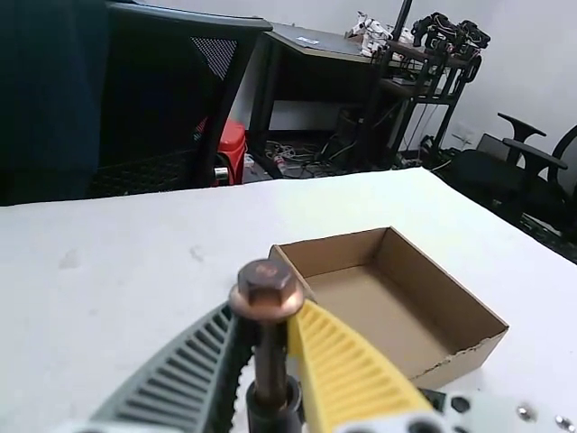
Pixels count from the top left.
less depth (the box seen at (370, 308) vs the bolt seen at (268, 290)): the bolt
the spot at (464, 111) depth value: 2.881 m
camera depth of the spot at (256, 326): 0.114 m
